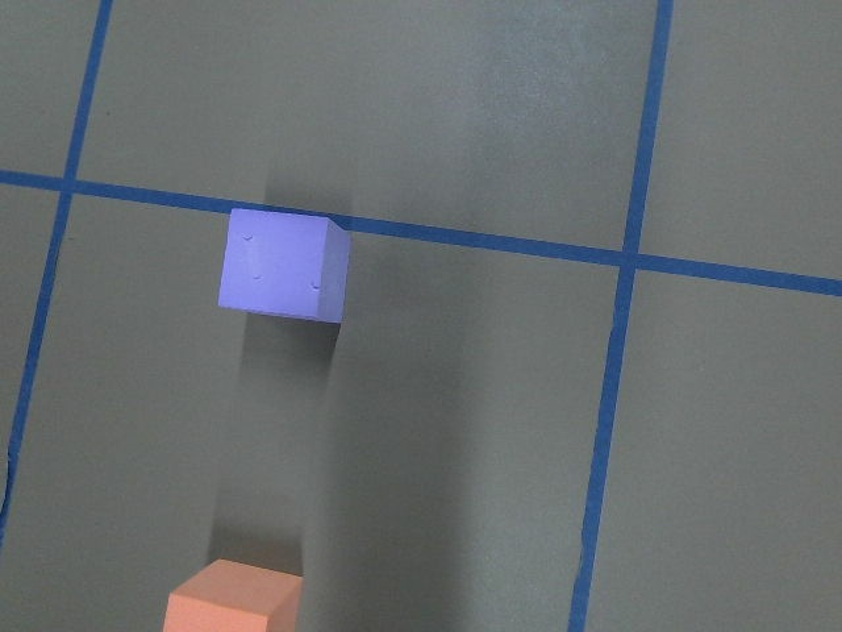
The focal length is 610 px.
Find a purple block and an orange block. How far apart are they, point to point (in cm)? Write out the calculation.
Purple block: at (284, 269), depth ≈ 35.8 cm
Orange block: at (232, 595), depth ≈ 35.8 cm
Gap in the image plane ≈ 19.5 cm
Depth gap = 35.8 - 35.8 = 0.0 cm
Total distance = sqrt(gap in the image plane^2 + depth gap^2) = sqrt(19.5^2 + 0.0^2) = 19.5 cm
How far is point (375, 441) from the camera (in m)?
0.404
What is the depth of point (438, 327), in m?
0.406
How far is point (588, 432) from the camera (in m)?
0.389
